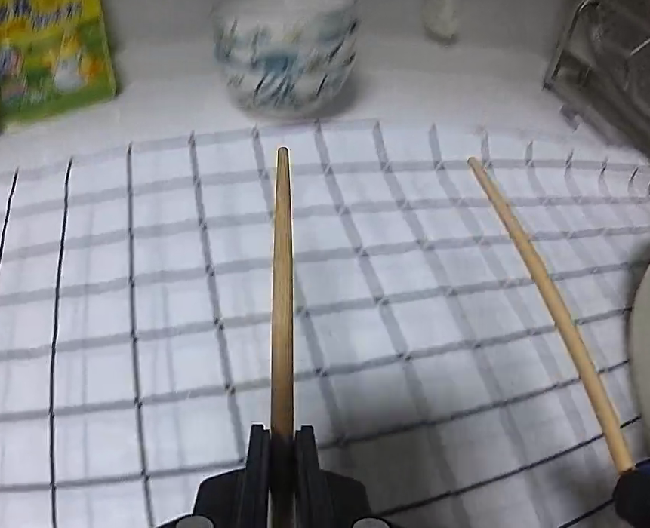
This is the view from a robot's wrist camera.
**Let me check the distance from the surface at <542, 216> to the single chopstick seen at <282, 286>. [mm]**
about 280 mm

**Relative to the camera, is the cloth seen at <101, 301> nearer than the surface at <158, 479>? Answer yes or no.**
no

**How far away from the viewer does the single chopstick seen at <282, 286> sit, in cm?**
about 15.4 cm

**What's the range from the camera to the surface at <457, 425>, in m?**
about 0.222 m

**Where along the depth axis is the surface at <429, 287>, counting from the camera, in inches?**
about 11.0 in

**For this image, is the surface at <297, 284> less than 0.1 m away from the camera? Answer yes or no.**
no

